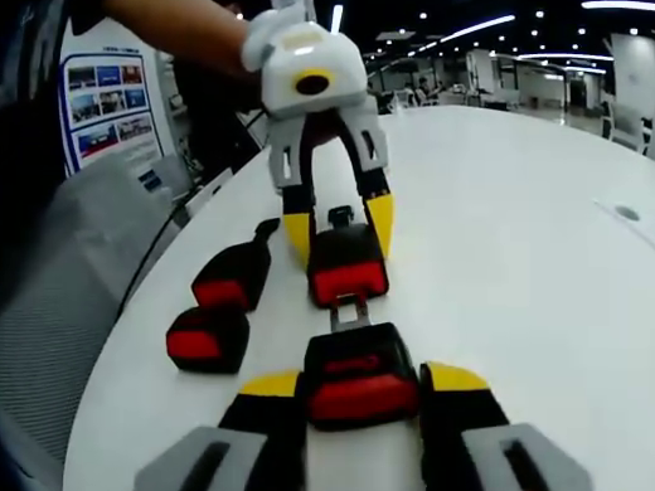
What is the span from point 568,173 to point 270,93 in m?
0.447

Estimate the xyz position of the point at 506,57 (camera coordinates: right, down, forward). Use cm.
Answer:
(366.6, -411.2, 360.1)

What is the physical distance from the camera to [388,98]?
1.241 metres

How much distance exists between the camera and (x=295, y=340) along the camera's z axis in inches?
6.21

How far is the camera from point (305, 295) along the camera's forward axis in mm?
194

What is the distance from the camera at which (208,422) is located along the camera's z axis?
11.4 cm

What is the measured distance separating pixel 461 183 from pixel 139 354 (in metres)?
0.405

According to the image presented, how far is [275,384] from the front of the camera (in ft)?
0.294

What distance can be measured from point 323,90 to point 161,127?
2333 millimetres

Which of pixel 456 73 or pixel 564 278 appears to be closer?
pixel 564 278

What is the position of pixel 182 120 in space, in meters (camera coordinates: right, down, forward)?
(-1.319, -1.108, 1.921)

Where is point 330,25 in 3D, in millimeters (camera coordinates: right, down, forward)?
(-65, -3790, 3423)

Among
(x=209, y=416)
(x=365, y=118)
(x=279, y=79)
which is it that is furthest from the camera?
(x=365, y=118)

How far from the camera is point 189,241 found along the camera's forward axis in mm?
347

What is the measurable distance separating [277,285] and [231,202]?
0.980 feet

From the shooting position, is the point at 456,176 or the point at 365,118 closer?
the point at 365,118

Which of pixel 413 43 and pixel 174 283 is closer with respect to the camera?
pixel 174 283

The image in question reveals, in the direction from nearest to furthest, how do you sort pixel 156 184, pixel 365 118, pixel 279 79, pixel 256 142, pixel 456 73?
pixel 279 79, pixel 365 118, pixel 256 142, pixel 156 184, pixel 456 73

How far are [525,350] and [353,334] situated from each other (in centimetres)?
9.6

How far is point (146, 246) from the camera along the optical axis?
12.57 inches

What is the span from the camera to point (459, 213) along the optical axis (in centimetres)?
24.6

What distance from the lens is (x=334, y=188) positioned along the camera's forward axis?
1.260 ft

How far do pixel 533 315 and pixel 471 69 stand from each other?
241.33 inches
